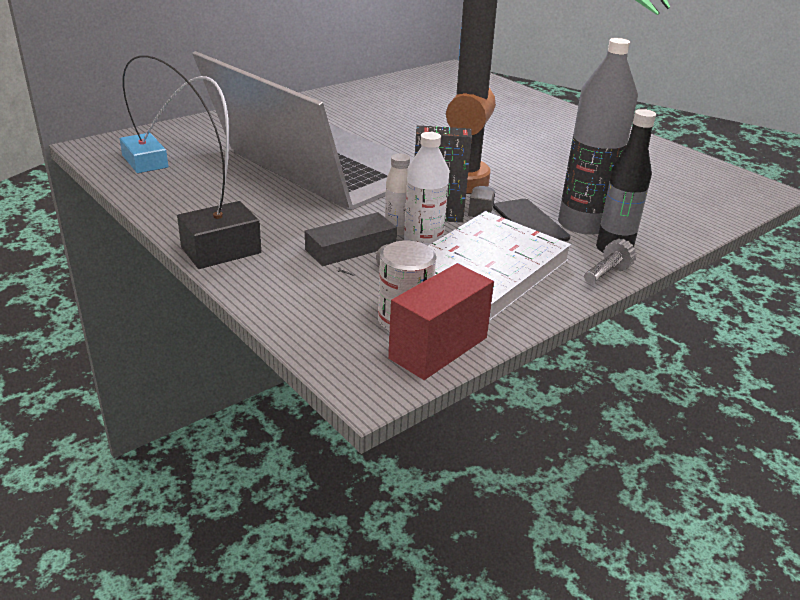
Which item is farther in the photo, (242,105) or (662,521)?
(662,521)

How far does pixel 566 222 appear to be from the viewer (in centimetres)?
131.6

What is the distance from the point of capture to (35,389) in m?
2.188

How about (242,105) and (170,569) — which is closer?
(242,105)

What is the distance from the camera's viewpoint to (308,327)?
1050 mm

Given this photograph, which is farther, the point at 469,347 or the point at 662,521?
the point at 662,521

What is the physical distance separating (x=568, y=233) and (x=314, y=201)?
1.460 ft

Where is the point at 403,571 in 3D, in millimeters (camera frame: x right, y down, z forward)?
(8, 613, 1739)

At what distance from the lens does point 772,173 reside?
3706 millimetres

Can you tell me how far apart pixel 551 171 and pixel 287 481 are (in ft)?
3.326

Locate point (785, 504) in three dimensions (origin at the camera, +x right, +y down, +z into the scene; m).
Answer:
(0.979, 0.519, 1.957)

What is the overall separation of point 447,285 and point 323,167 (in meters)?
0.427

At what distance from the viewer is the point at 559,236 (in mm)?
1280

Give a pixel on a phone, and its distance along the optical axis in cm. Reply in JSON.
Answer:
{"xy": [530, 217], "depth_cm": 133.2}

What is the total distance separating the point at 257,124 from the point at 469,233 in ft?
1.450

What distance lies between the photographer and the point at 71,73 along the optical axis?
1479mm

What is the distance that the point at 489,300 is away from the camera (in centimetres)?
100.8

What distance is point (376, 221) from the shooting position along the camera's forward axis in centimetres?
123.7
